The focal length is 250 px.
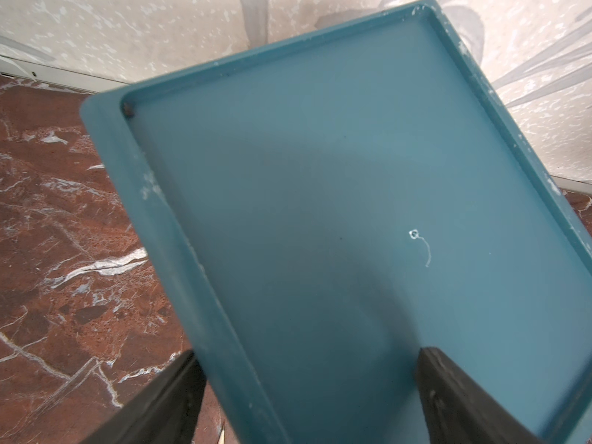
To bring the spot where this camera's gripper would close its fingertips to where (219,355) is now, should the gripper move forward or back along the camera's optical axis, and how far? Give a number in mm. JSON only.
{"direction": "back", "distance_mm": 17}

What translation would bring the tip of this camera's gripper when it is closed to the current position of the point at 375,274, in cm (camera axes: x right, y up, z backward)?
(2.7, 3.0, -0.6)

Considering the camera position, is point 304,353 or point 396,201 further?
point 396,201

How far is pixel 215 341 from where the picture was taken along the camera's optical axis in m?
0.079

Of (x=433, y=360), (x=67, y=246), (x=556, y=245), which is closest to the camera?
(x=433, y=360)

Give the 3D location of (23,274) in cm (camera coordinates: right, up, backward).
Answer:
(-27.3, -5.0, -26.7)

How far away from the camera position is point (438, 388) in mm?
77

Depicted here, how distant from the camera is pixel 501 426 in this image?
5.6 cm

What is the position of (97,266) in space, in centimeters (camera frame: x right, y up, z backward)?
(-21.2, -4.5, -27.9)

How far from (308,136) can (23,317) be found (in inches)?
13.07

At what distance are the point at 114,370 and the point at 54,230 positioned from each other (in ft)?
0.499

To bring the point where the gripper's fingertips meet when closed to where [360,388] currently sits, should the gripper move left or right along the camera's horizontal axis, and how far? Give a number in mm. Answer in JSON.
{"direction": "right", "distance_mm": 17}

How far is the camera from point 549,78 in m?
0.282

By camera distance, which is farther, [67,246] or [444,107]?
[67,246]

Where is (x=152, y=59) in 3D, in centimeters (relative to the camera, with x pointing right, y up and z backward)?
(-17.3, 18.6, -31.2)

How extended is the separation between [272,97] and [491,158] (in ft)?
0.396

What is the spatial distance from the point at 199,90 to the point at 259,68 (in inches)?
1.15

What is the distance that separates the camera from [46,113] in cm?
30.5

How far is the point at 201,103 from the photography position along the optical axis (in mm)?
104

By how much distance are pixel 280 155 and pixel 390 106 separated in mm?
65

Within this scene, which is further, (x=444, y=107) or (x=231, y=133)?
(x=444, y=107)

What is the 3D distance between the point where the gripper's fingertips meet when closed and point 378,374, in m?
0.025

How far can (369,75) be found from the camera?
0.128 metres

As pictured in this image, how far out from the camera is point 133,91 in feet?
0.315

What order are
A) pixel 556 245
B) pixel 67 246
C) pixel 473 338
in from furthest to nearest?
pixel 67 246 → pixel 556 245 → pixel 473 338

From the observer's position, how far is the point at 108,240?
0.943 feet

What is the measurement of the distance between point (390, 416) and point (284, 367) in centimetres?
4.3
